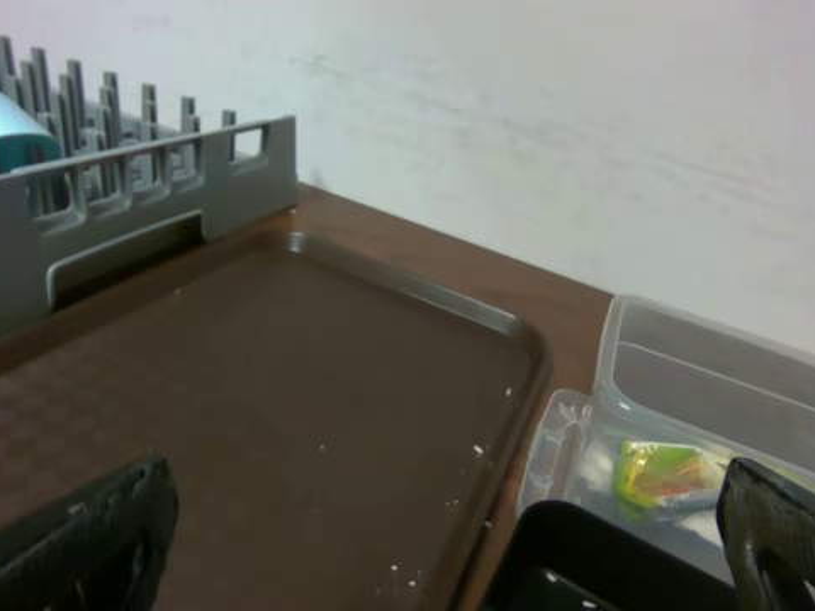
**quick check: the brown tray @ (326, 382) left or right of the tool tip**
Left, no doubt.

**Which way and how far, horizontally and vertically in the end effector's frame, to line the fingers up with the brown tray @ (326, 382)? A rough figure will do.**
It's 8 cm left and 13 cm down.

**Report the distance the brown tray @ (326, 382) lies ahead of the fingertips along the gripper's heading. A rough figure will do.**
Around 25 cm forward.

